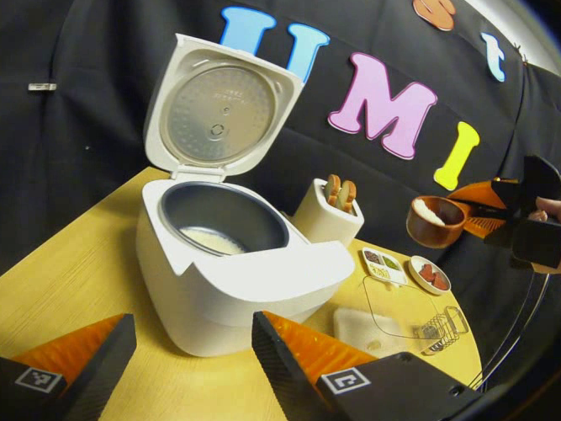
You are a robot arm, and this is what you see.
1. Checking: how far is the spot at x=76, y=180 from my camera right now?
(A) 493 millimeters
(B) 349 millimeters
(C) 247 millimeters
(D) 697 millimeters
D
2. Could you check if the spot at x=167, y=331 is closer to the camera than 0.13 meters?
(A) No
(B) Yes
A
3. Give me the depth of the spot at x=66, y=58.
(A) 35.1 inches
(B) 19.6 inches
B
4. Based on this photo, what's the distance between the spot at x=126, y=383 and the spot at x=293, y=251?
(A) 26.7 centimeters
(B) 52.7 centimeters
A
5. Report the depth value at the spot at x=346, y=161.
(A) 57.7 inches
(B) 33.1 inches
B
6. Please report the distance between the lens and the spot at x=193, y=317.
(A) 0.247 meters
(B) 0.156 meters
A
